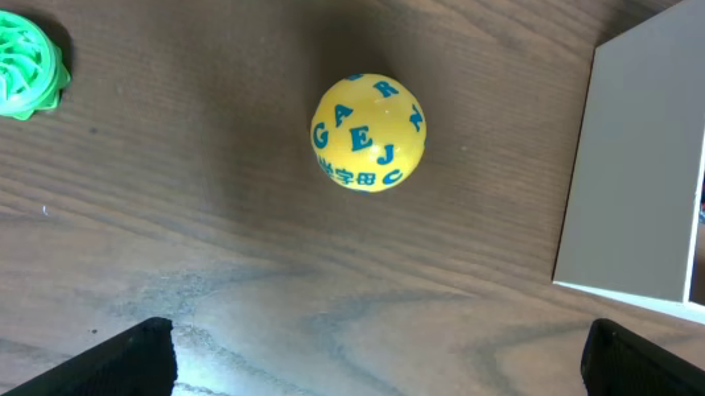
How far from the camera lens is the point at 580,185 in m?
0.299

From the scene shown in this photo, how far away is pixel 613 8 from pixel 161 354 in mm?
392

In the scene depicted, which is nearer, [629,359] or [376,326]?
[629,359]

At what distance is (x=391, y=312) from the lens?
0.276 meters

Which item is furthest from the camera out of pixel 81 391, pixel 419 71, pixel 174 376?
pixel 419 71

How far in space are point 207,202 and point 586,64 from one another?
295 mm

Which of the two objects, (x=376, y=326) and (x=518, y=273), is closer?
(x=376, y=326)

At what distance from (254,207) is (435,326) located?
0.140 m

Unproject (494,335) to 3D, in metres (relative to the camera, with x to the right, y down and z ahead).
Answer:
(0.097, 0.094, 0.290)

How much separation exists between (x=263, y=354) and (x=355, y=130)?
5.71 inches

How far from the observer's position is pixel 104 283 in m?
0.244

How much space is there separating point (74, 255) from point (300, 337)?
13.4 centimetres

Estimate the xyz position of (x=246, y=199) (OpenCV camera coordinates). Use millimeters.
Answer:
(-64, 1, 263)

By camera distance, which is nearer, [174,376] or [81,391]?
[81,391]

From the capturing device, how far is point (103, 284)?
244mm

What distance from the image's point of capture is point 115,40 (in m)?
0.254

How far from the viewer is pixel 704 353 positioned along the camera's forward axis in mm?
325

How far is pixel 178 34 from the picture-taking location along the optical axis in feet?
0.858

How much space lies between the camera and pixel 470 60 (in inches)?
11.85

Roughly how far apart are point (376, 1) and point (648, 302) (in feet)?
0.868

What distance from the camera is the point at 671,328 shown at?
12.63 inches

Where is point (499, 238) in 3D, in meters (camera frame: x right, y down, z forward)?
(0.103, 0.028, 0.296)

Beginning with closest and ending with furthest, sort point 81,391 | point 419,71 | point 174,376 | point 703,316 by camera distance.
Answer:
point 81,391, point 174,376, point 703,316, point 419,71
